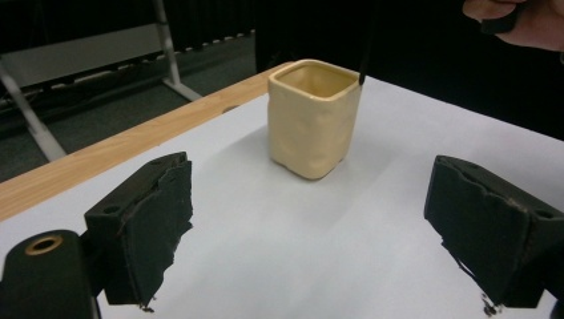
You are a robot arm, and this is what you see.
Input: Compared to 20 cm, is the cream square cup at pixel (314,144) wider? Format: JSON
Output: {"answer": false}
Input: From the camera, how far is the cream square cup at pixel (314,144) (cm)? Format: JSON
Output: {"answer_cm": 30.4}
